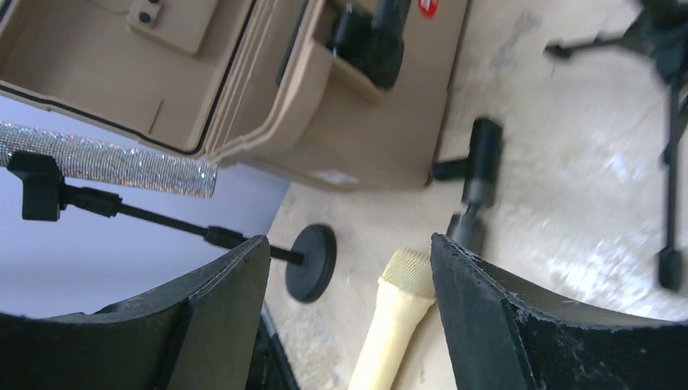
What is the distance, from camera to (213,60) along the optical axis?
47.5 centimetres

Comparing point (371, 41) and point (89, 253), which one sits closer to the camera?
point (371, 41)

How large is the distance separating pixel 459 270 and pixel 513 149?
0.705ft

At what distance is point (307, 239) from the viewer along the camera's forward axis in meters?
0.489

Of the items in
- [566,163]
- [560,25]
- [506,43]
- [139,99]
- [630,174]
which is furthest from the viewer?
[139,99]

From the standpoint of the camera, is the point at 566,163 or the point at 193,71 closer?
the point at 566,163

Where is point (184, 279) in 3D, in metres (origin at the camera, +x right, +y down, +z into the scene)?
(-0.045, 0.022, 0.095)

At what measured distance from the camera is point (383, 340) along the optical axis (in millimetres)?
286

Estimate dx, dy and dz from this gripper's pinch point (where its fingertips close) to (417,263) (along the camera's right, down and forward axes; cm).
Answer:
(5.5, 2.4, 13.2)

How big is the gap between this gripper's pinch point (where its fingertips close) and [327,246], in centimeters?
30.6

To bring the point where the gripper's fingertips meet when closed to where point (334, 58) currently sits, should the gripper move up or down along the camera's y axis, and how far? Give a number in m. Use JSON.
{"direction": "up", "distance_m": 0.128}

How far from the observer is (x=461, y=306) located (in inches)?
4.25

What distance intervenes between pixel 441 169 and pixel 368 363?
0.179 m

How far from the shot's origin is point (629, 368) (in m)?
0.048

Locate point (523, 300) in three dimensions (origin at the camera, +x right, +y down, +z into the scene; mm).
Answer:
(40, 23, 80)

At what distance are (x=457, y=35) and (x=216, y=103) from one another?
1.001 feet

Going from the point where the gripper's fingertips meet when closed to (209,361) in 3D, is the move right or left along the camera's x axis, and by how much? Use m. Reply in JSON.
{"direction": "left", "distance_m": 0.032}

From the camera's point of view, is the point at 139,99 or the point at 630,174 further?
the point at 139,99

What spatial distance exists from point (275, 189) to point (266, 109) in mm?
282

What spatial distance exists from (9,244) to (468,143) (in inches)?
27.26

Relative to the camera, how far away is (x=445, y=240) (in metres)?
0.132

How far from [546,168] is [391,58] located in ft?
0.473

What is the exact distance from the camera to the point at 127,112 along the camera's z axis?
42.9 centimetres

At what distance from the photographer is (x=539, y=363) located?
0.064 m

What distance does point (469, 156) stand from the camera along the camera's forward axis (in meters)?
0.298

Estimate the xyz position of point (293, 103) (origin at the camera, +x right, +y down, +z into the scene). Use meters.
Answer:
(-0.039, -0.065, 0.239)

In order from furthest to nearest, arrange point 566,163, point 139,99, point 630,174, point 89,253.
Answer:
1. point 89,253
2. point 139,99
3. point 566,163
4. point 630,174
